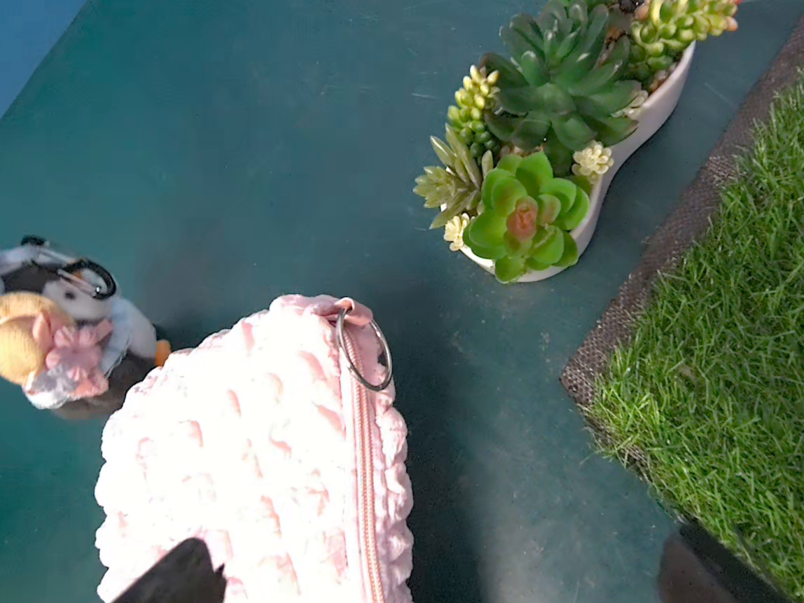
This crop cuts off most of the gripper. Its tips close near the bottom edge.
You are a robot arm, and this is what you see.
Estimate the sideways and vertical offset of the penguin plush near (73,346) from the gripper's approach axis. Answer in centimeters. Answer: The gripper should go 17.5 cm to the left and 3.3 cm down.
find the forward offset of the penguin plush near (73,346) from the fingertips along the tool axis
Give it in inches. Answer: Roughly 5.3 in.
